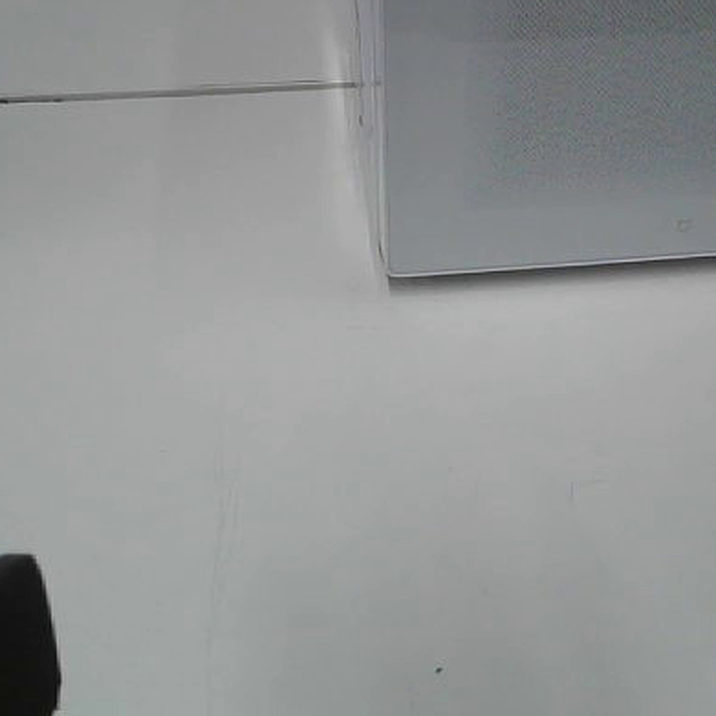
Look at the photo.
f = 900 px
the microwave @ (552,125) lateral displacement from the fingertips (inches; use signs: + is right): 2.9
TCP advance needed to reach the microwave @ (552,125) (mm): 362
